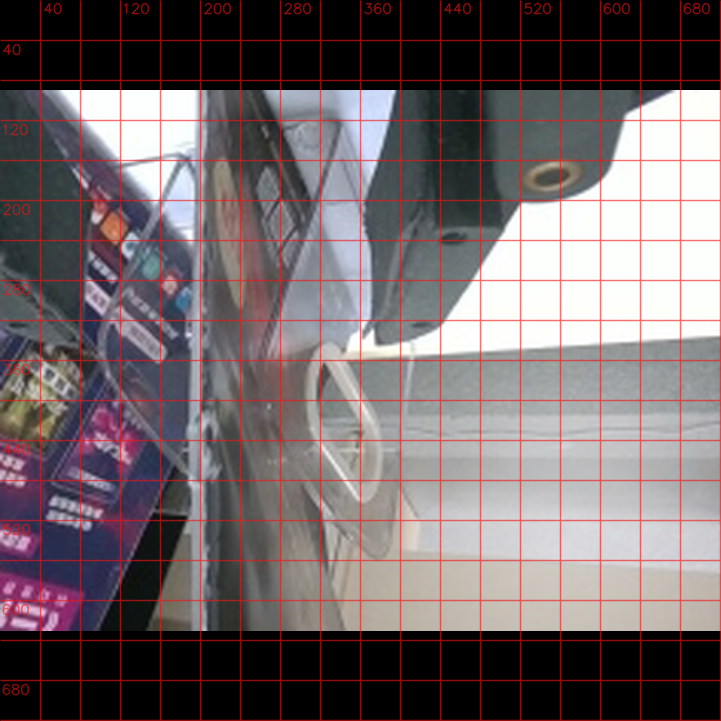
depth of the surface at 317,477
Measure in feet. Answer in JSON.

{"answer_ft": 0.8}

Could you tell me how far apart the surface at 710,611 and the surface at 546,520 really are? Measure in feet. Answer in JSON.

{"answer_ft": 2.5}

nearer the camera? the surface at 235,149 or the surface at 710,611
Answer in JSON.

{"answer": "surface at 235,149"}

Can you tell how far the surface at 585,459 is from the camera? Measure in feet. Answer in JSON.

{"answer_ft": 5.9}

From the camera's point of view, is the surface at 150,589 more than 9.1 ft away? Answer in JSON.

{"answer": false}

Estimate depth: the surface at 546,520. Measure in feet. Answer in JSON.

{"answer_ft": 6.9}

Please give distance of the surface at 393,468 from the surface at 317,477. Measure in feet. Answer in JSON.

{"answer_ft": 0.3}

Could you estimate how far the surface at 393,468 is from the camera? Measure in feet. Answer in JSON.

{"answer_ft": 1.1}

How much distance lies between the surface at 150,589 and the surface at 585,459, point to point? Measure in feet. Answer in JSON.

{"answer_ft": 3.7}

